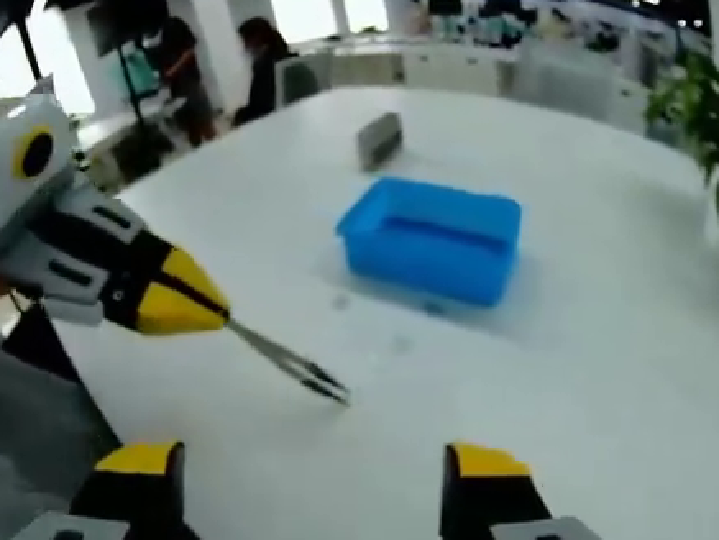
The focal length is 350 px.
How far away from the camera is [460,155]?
0.58 m

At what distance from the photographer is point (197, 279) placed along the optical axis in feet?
0.57

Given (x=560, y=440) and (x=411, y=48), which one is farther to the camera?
(x=411, y=48)

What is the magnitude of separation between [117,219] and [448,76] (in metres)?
2.77

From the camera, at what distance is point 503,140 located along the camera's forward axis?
2.061ft

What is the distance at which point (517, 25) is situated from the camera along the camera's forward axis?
395.9cm

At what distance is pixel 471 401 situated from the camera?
0.24 metres

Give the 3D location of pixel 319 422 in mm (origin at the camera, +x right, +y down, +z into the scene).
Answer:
(-27, 111, 235)

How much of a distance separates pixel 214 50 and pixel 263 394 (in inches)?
179.57

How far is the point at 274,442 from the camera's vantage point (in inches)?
8.81

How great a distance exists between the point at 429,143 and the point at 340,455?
22.62 inches

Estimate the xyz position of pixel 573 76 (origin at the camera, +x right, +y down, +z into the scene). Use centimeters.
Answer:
(99.8, -85.5, 116.7)

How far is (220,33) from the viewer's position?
10.504 ft

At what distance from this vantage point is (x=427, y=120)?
0.74 m

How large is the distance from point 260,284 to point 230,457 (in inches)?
7.46

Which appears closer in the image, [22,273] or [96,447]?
[22,273]

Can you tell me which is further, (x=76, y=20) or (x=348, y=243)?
(x=76, y=20)

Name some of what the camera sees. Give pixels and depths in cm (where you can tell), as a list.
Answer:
- tweezers (293, 365)
- container (432, 240): 38.6 cm
